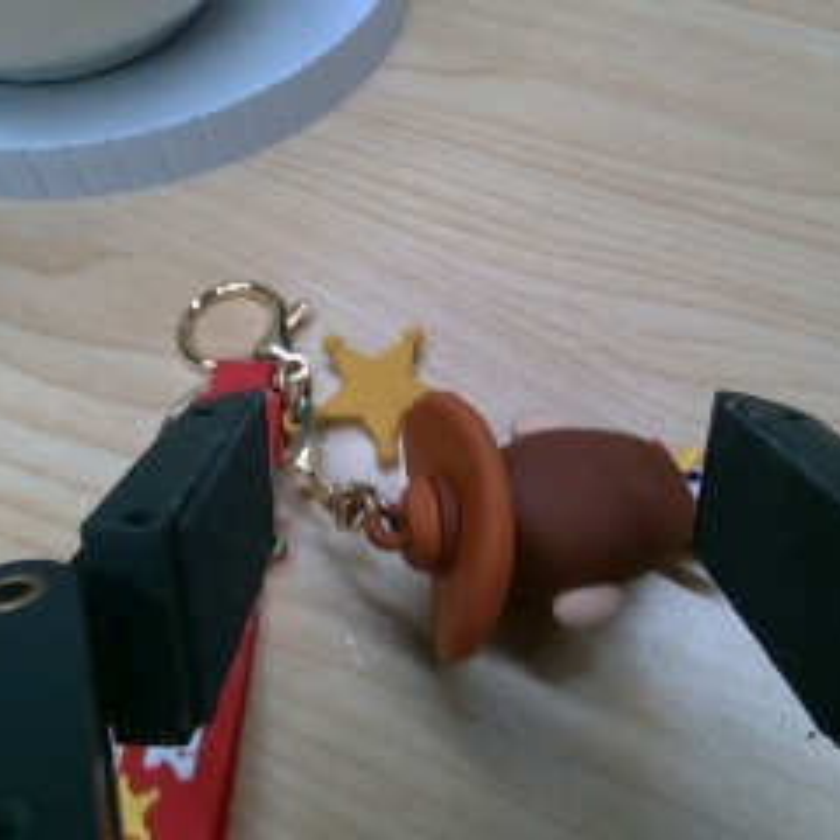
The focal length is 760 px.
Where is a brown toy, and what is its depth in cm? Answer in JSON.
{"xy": [537, 519], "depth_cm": 11.0}
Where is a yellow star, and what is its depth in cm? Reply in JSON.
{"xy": [383, 386], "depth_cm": 15.0}
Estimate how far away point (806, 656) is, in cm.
7.6
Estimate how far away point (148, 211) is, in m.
0.180
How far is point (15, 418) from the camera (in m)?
0.152
